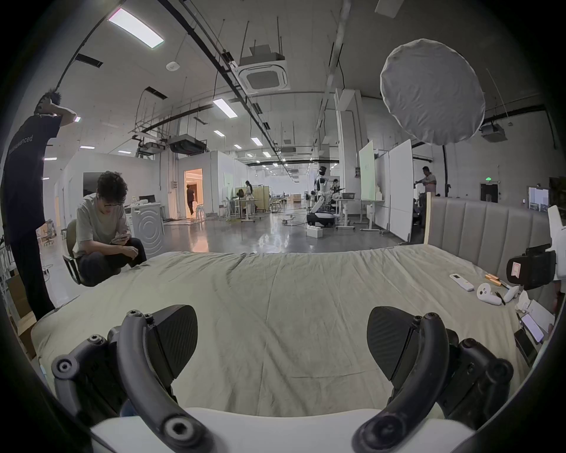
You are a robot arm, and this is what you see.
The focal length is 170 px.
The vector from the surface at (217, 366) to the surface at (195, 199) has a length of 7.7 meters.
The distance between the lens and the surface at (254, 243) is 3.1 meters.
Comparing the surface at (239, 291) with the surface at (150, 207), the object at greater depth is the surface at (150, 207).
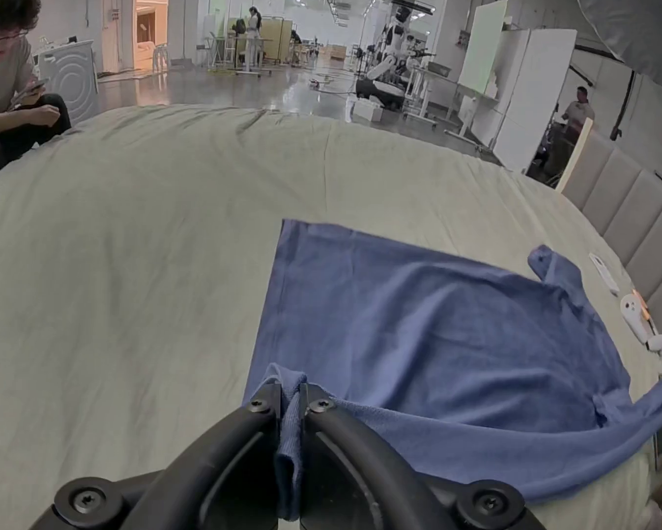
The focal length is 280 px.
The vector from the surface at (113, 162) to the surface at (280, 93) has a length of 3.6 meters.
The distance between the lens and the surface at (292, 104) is 2.9 meters.
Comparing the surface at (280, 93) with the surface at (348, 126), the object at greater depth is the surface at (280, 93).
